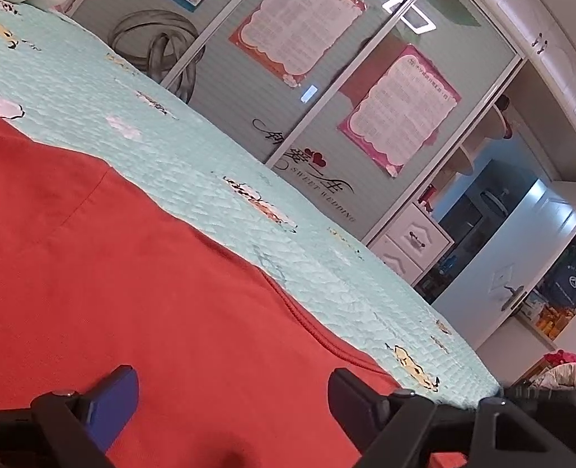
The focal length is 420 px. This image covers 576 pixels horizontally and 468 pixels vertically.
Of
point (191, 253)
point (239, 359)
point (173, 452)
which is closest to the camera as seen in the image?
point (173, 452)

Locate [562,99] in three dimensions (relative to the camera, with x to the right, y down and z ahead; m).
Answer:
(1.796, -0.899, 2.167)

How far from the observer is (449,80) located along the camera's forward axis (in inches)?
83.40

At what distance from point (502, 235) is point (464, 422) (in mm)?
3491

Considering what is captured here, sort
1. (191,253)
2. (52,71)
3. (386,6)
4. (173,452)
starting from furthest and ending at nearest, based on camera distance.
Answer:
1. (386,6)
2. (52,71)
3. (191,253)
4. (173,452)

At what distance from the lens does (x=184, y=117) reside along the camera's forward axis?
0.87 metres

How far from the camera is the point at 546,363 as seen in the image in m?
1.67

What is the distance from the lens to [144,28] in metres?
1.89

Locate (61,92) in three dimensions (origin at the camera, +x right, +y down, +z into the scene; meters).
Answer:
(-0.240, -0.161, 0.388)

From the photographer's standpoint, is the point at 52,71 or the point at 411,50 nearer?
the point at 52,71

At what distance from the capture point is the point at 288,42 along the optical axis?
2.01 m

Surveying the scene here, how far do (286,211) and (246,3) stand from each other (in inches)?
64.13

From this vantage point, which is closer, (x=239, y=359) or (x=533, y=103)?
(x=239, y=359)

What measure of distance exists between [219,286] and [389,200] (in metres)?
2.12

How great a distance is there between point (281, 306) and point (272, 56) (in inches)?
78.00

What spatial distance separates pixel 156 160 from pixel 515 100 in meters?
2.97

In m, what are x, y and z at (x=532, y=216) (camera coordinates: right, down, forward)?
(1.938, -0.177, 2.894)

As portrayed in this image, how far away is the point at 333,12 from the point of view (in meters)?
1.99

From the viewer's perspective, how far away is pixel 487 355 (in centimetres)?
256.6

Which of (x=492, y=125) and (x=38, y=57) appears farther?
(x=492, y=125)

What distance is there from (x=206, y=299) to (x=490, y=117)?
2573 mm

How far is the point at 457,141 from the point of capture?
87.47 inches

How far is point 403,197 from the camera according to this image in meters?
2.28
